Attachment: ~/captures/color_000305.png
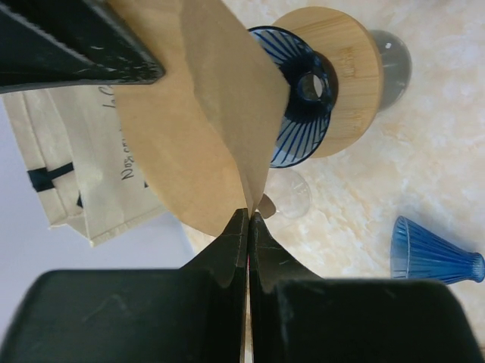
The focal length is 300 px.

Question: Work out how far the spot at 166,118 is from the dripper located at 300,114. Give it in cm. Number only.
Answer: 13.2

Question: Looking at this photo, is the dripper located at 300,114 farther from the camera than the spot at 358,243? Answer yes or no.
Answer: No.

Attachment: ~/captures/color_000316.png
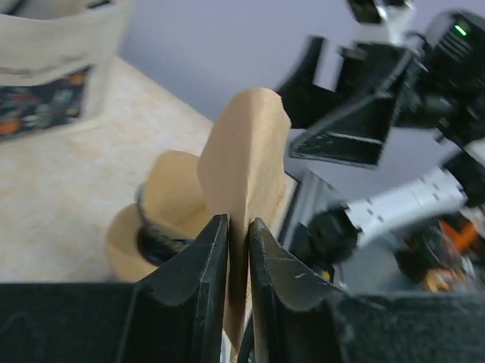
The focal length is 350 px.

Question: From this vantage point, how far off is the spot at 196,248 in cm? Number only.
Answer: 10.3

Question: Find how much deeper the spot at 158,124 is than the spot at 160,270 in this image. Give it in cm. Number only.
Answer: 66.4

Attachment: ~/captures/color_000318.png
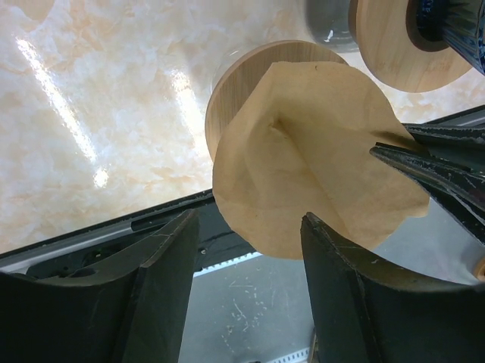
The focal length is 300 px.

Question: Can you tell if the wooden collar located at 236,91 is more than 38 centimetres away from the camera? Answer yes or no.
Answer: No.

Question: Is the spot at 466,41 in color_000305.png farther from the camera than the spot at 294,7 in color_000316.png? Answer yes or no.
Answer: No.

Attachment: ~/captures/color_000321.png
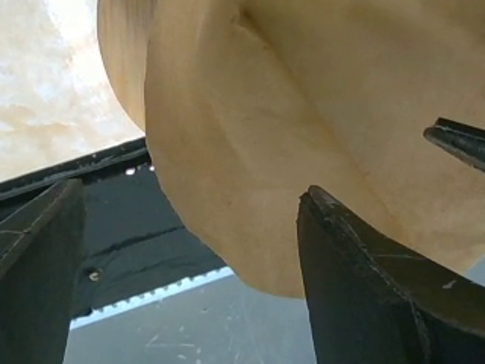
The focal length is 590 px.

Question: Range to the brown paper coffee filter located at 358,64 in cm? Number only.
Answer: 17.8

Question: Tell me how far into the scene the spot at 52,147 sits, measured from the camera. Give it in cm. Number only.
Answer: 37.8

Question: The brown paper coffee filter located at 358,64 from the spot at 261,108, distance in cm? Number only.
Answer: 3.2

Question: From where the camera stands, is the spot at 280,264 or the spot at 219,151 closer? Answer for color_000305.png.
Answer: spot at 280,264

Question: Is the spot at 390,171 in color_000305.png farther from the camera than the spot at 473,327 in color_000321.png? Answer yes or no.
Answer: Yes.

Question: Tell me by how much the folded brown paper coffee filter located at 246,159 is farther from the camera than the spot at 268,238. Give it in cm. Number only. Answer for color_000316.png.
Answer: 2.8

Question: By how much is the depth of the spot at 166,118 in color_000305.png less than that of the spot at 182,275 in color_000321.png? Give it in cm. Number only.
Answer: 31.2

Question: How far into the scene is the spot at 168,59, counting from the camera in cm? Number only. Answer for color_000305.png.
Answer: 15.0

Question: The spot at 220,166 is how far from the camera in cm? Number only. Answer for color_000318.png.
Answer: 14.4

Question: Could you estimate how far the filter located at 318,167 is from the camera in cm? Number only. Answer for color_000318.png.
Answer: 19.2

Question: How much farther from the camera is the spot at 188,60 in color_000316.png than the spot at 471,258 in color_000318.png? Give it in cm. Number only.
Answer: 21.1

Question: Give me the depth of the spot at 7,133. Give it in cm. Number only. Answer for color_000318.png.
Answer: 30.5

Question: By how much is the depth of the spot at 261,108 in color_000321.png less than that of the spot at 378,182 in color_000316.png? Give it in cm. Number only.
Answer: 72.2

